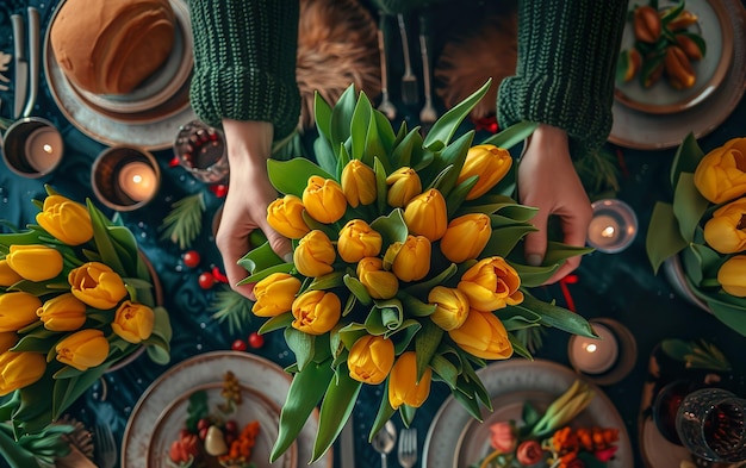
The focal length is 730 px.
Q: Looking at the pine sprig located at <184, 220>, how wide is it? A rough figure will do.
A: Approximately 4 centimeters.
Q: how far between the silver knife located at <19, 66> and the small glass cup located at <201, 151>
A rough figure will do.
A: Roughly 27 centimeters in a straight line.
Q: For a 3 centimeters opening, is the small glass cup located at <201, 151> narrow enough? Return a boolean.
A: false
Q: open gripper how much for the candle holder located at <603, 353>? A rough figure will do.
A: Around 8 centimeters across.
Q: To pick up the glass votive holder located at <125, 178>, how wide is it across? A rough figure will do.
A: roughly 8 centimeters
